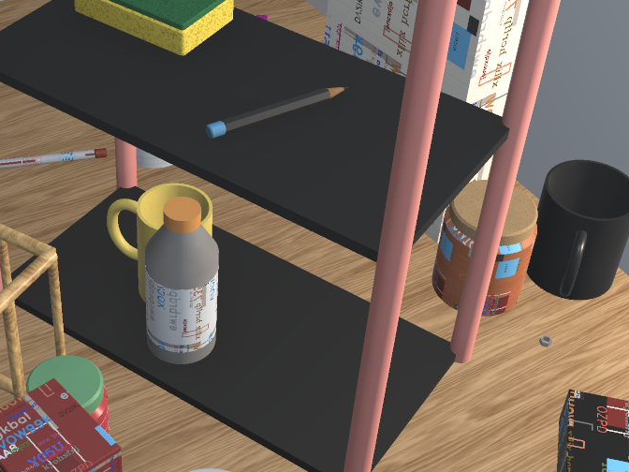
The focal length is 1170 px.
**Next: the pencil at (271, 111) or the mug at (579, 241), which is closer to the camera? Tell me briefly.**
Looks like the pencil.

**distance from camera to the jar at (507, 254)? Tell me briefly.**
Looks like 40.8 inches.

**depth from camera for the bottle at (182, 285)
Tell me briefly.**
I'd estimate 37.2 inches.

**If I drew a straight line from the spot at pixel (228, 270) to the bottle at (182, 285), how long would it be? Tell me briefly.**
Somewhere around 6.2 inches.

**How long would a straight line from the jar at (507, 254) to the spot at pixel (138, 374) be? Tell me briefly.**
Close to 13.4 inches.

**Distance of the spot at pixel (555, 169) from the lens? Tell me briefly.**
About 43.6 inches.

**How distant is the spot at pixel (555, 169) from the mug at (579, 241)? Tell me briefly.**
Somewhere around 3.4 inches.

